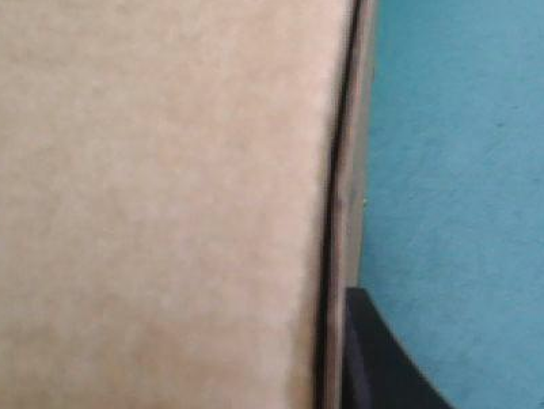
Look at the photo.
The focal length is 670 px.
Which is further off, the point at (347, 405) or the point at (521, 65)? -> The point at (521, 65).
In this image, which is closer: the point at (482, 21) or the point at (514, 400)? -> The point at (514, 400).
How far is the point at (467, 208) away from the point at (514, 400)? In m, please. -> ~0.072 metres.
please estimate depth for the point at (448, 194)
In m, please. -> ~0.267 metres.
